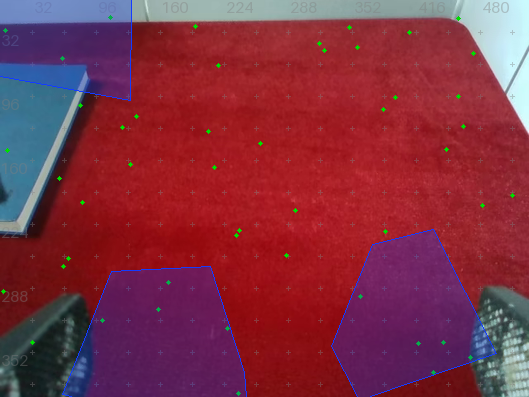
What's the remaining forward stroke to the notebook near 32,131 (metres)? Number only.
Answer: 0.363
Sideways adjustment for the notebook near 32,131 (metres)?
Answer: 0.219 left
